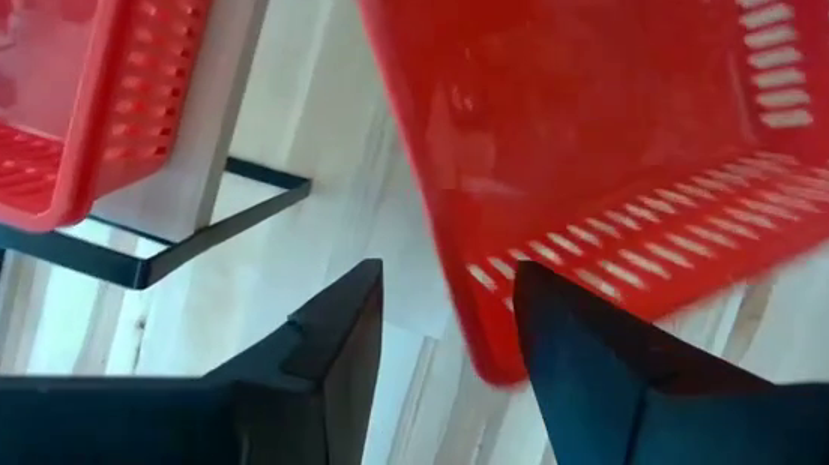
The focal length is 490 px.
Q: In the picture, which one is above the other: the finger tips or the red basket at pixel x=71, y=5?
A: the red basket at pixel x=71, y=5
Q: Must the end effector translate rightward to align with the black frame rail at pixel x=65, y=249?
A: no
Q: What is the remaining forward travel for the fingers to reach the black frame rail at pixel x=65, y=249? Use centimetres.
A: roughly 4.5 centimetres
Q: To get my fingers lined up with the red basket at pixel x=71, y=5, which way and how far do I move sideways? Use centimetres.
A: left: 14.0 centimetres
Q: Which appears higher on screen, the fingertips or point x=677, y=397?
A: the fingertips
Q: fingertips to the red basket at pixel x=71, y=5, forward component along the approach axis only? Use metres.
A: roughly 0.100 metres
